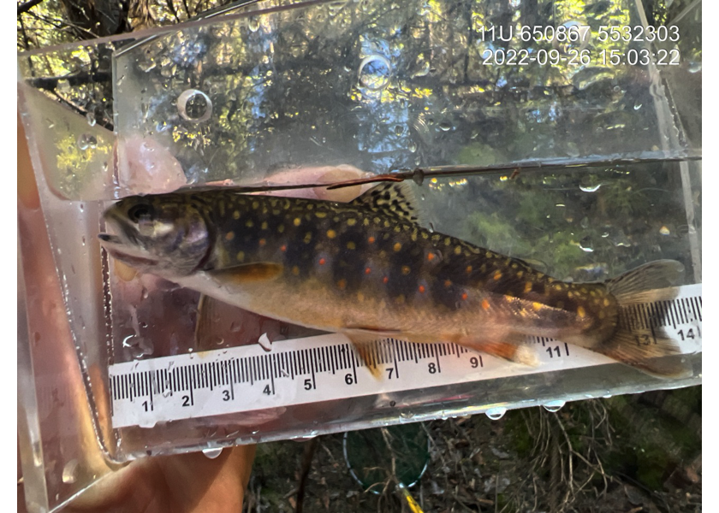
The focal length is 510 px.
[request] How far should the jaws open to grab the ruler?
[reply] 15 mm
[request] Give me the depth of the fish.
[reply] 114 mm
[request] length the ruler please
[reply] 145 mm
[request] Need the fish's length.
[reply] 133 mm
